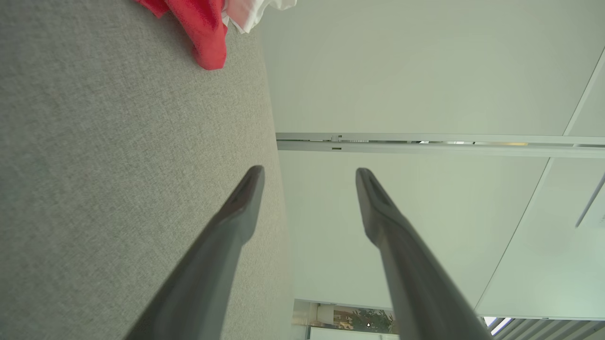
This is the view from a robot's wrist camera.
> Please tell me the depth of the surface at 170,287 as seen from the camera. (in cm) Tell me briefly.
About 5.6 centimetres.
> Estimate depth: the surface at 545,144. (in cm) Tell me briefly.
Around 71.8 centimetres.
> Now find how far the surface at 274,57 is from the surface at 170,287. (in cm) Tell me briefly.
Straight line: 76.0 centimetres.
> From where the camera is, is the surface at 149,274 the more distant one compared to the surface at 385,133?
nope
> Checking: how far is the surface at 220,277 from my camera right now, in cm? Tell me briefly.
Estimated at 6.3 centimetres.
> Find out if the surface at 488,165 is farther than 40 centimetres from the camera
yep
